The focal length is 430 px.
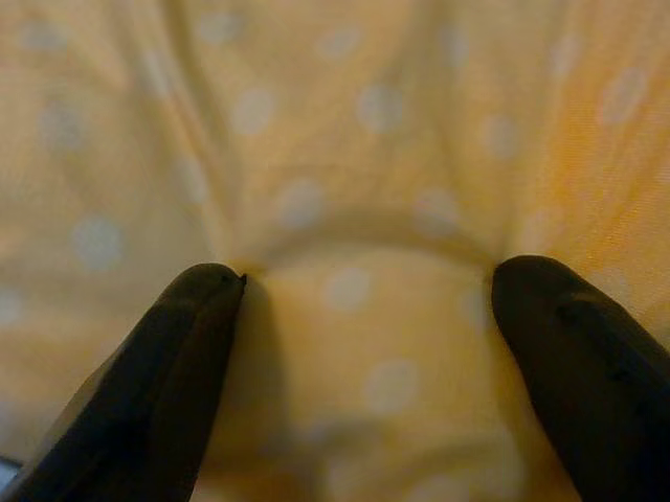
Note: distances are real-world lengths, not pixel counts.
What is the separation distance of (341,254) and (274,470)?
5.0 cm

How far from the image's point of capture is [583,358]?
70 millimetres

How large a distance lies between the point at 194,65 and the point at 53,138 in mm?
41

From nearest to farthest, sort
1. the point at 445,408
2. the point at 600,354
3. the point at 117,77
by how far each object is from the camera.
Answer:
the point at 600,354 → the point at 445,408 → the point at 117,77

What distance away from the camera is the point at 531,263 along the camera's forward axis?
0.087m

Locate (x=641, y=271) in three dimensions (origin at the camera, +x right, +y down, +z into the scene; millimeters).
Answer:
(73, 6, 100)

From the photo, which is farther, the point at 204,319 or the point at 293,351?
the point at 293,351

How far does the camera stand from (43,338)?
96 mm

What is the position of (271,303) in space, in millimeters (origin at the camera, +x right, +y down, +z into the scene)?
(-15, 14, 102)

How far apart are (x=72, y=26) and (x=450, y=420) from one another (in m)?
0.141

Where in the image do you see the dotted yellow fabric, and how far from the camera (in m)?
(356, 344), 0.096 m

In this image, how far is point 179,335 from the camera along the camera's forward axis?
2.69 inches

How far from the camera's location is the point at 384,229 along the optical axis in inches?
4.00

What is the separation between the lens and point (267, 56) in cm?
10.9

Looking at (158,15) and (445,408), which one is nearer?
(445,408)

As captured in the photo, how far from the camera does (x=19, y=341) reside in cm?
9.6

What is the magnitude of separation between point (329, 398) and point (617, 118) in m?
0.097

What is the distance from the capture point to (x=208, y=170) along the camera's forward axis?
0.102 metres
